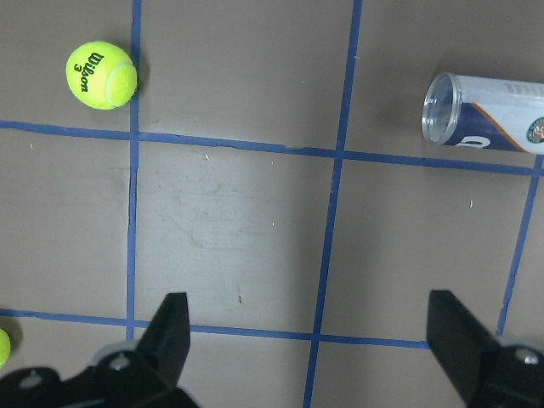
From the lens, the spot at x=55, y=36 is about 16.9 inches away.
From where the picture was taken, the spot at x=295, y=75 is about 17.4 inches away.
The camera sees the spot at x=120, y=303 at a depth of 19.6 inches.
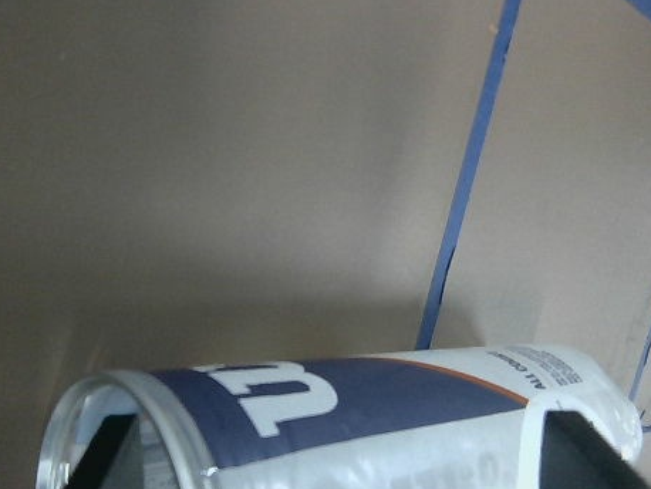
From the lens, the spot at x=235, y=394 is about 5.9 inches away.
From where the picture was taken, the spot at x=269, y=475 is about 5.4 inches away.
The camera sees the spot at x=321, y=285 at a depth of 8.6 inches.
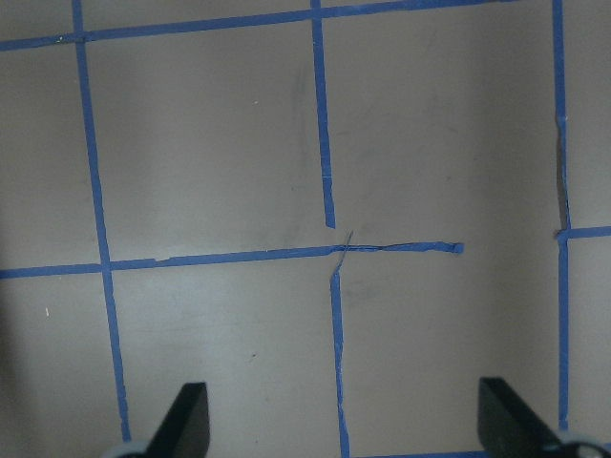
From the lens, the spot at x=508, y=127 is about 17.6 inches away.
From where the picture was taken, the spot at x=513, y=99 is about 17.4 inches away.
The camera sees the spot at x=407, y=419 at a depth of 19.1 inches.
